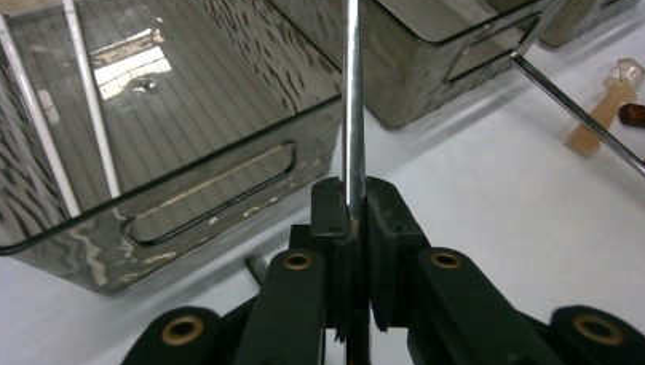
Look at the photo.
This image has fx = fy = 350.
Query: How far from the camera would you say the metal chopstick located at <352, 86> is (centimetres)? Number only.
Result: 12.4
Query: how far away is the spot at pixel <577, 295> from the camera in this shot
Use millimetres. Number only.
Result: 199
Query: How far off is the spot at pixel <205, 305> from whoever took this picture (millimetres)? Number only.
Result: 180
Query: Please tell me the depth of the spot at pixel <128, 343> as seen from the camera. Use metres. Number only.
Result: 0.168
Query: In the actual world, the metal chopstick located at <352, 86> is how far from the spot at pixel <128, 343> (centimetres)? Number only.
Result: 16.1
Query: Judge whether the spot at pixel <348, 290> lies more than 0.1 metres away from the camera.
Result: Nope
